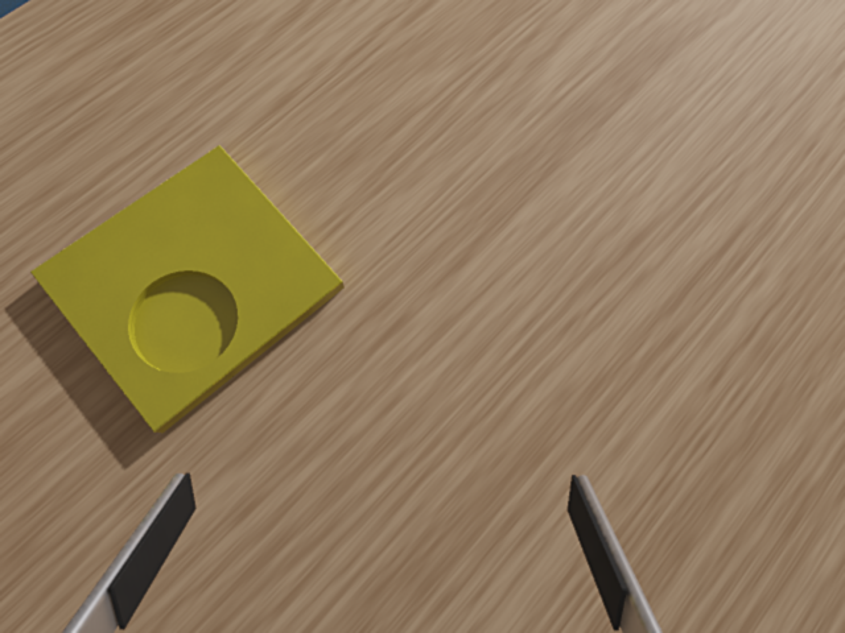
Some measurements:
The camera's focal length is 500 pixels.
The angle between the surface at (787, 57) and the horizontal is 0 degrees.
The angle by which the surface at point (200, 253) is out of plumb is 90 degrees.
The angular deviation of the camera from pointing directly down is 16 degrees.
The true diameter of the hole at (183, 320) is 0.04 meters.
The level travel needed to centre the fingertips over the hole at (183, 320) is 0.10 meters.
